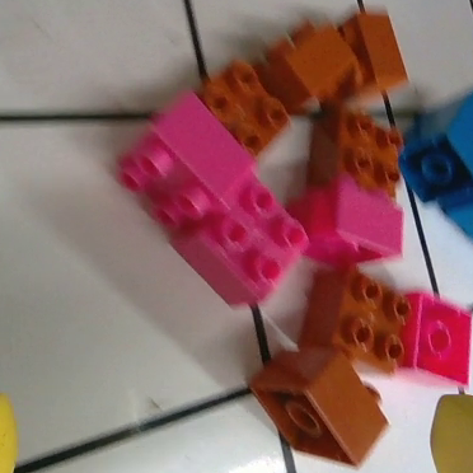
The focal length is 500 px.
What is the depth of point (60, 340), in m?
0.146
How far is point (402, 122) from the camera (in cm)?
24.3
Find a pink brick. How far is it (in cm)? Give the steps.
Position in the image: (240, 251)
Edge pixels: (204, 280), (282, 209)
Size in pixels = sqrt((282 - 204)**2 + (280 - 209)**2) = 105 px
Real size ~ 3.6 cm
Depth = focal length * real size / size in pixels = 500 * 3.6 / 105 = 17.1 cm
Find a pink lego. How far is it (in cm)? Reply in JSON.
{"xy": [354, 225], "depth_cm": 17.0}
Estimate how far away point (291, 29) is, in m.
0.218
